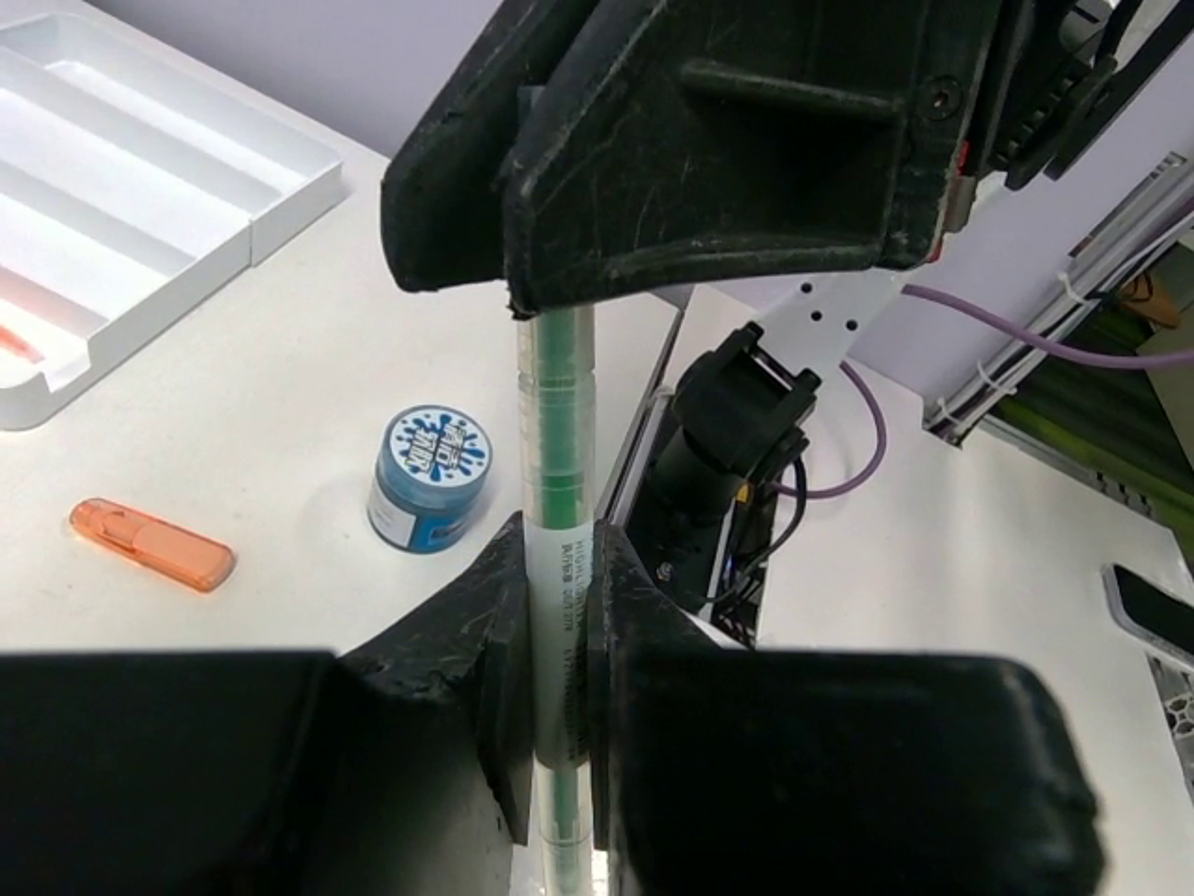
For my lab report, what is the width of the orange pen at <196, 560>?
25mm.
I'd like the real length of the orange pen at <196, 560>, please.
87mm.
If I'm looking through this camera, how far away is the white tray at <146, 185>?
568mm.
